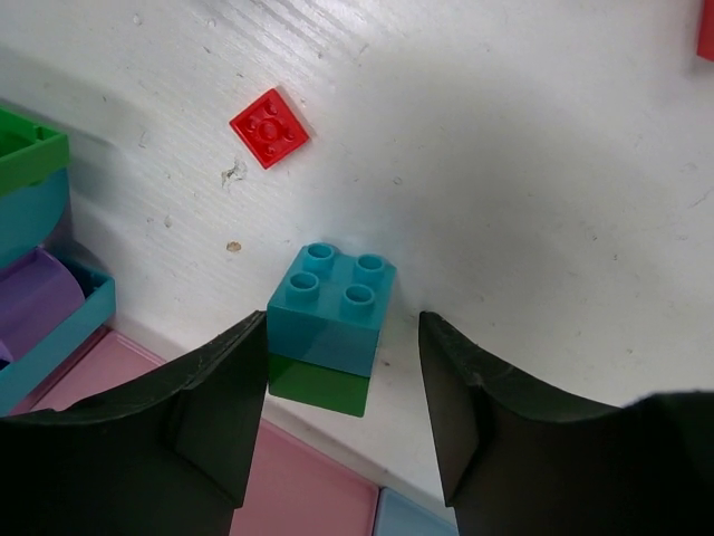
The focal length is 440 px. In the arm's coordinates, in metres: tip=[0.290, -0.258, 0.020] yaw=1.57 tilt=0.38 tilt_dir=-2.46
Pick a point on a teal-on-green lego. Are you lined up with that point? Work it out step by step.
Teal-on-green lego: at (328, 304)
Where the gripper would land: (343, 321)
Offset right in the image ≈ 0.002 m
Offset up in the image ≈ 0.021 m
Image right, in the arm's axes = (cos(yaw), sin(yaw)) = (cos(1.57), sin(1.57)) = (0.001, 1.000)
Image up, in the arm's axes = (-sin(yaw), cos(yaw)) = (-1.000, 0.001)
Move = offset right × image right + offset up × image up = 0.002 × (0.001, 1.000) + 0.021 × (-1.000, 0.001) = (-0.021, 0.002) m
Goal = tip + move = (0.290, -0.258) + (-0.021, 0.002) = (0.269, -0.256) m
Distance to move = √((-0.021)² + 0.002²) = 0.021 m
Lined up (within 0.02 m)? 0.021 ≥ 0.02, so no
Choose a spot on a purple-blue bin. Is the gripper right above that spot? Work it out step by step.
Purple-blue bin: at (40, 293)
Where the gripper would land: (343, 321)
Offset right in the image ≈ -0.096 m
Offset up in the image ≈ 0.013 m
Image right, in the arm's axes = (cos(yaw), sin(yaw)) = (cos(1.57), sin(1.57)) = (0.001, 1.000)
Image up, in the arm's axes = (-sin(yaw), cos(yaw)) = (-1.000, 0.001)
Move = offset right × image right + offset up × image up = -0.096 × (0.001, 1.000) + 0.013 × (-1.000, 0.001) = (-0.013, -0.096) m
Goal = tip + move = (0.290, -0.258) + (-0.013, -0.096) = (0.277, -0.354) m
Distance to move = √((-0.013)² + (-0.096)²) = 0.097 m
Lined up (within 0.02 m)? 0.097 ≥ 0.02, so no
